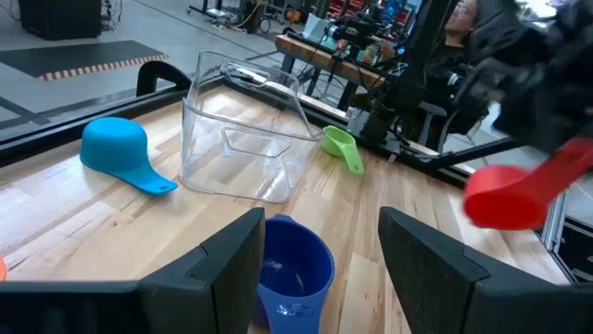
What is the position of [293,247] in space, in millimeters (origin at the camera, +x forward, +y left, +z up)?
(282, 5, -73)

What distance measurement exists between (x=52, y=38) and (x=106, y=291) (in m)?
3.617

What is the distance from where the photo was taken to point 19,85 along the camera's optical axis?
1937 mm

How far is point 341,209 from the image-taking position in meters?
0.442

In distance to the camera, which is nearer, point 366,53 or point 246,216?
point 246,216

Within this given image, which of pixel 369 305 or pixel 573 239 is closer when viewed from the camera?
pixel 369 305

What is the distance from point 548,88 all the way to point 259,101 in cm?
53.2

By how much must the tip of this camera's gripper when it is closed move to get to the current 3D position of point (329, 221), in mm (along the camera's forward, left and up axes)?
(299, -32, -51)

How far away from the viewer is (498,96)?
30.9 centimetres

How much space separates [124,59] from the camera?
2.852m

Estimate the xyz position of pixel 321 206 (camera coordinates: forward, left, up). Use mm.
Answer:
(429, -32, -53)

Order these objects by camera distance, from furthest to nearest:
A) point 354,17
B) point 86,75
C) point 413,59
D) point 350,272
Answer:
point 86,75 > point 354,17 > point 413,59 > point 350,272

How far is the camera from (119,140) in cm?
33.8

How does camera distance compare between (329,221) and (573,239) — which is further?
(573,239)

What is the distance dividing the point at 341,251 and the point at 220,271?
320 mm

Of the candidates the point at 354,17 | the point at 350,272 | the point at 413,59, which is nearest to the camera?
the point at 350,272

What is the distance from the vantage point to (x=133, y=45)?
3.235 meters

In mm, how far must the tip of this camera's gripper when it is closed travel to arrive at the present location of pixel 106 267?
231

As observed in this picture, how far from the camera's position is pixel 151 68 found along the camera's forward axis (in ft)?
1.824

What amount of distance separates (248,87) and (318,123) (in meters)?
0.182

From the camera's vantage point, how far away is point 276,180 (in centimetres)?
37.9

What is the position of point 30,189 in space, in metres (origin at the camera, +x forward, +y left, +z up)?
(0.287, 0.259, -0.020)

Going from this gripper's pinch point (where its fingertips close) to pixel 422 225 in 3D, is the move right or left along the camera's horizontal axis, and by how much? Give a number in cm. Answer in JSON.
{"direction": "right", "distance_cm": 2.7}

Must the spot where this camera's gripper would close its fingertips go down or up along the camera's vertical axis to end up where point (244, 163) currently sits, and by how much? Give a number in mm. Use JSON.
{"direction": "up", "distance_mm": 26}

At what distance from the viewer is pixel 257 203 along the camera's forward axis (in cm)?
39.0

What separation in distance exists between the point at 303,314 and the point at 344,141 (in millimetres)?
431

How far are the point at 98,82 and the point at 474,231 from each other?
2713mm
